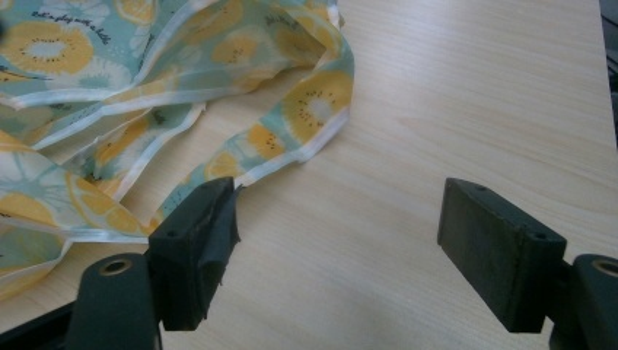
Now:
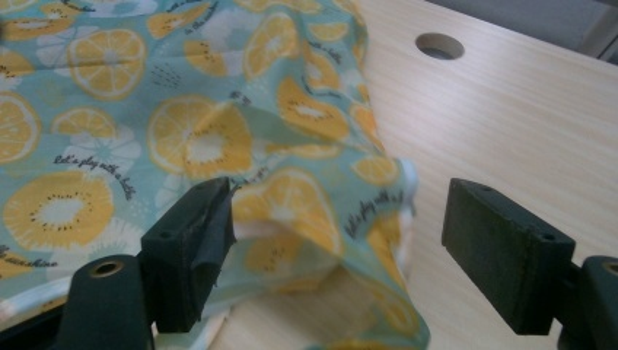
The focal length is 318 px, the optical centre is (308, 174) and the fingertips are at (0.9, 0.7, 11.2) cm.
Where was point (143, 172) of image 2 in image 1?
[115, 25]
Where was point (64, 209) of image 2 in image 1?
[50, 48]
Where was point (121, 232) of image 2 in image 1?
[104, 67]
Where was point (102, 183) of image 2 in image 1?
[80, 32]
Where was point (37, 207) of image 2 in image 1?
[24, 45]
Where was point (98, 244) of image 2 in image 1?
[85, 74]
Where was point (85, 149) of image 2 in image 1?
[58, 9]
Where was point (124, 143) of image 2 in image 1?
[94, 5]
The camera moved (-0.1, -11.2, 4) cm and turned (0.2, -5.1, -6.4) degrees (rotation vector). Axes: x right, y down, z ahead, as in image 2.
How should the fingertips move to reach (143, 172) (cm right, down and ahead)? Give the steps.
In image 1: (115, 25)
Lens distortion: small
Without the rotation = (115, 25) rotated by (-0.2, 5.1, 6.4) degrees = (169, 15)
Parallax in y = 15 − 172 = -157 px
Pixels from centre = 15 − 174 = -159 px
Depth = (focal length × move down − pixels from centre × move ahead) / parallax = (318 × (-11.2) − (-159) × 4) / (-157) = (-3561.6 − (-636)) / (-157) = -2925.6 / (-157) = 18.6 cm
Right of the camera = (x − centre x) × depth / focal length = (143 − 308) × 18.6 / 318 = -9.7 cm
Down from the camera = (y − centre y) × depth / focal length = (172 − 174) × 18.6 / 318 = -0.1 cm
From the fingertips = (right, down, depth) − fingertips = (-9.7, -0.1, 18.6) − (0.9, 0.7, 11.2) = (-10.6, -0.8, 7.4) cm
Between the fingers? no
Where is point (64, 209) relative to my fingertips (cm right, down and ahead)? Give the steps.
In image 1: (50, 48)
Lens distortion: small
Without the rotation = (50, 48) rotated by (-0.2, 5.1, 6.4) degrees = (108, 32)
Parallax in y = 32 − 209 = -177 px
Pixels from centre = 32 − 174 = -142 px
Depth = (focal length × move down − pixels from centre × move ahead) / parallax = (318 × (-11.2) − (-142) × 4) / (-177) = (-3561.6 − (-568)) / (-177) = -2993.6 / (-177) = 16.9 cm
Right of the camera = (x − centre x) × depth / focal length = (64 − 308) × 16.9 / 318 = -13.0 cm
Down from the camera = (y − centre y) × depth / focal length = (209 − 174) × 16.9 / 318 = 1.9 cm
From the fingertips = (right, down, depth) − fingertips = (-13.0, 1.9, 16.9) − (0.9, 0.7, 11.2) = (-13.9, 1.2, 5.7) cm
Between the fingers? no
